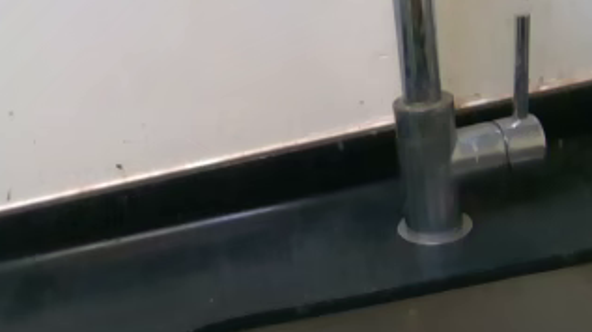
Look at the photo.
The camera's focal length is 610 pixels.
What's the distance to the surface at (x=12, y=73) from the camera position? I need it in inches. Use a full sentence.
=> Seen from the camera, the surface at (x=12, y=73) lies at a depth of 18.5in.
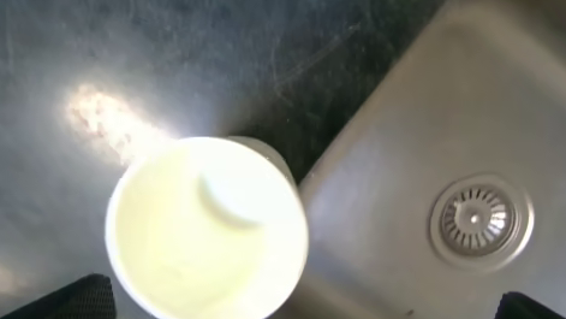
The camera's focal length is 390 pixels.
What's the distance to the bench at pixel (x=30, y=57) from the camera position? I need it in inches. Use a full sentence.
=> Seen from the camera, the bench at pixel (x=30, y=57) lies at a depth of 8.9in.
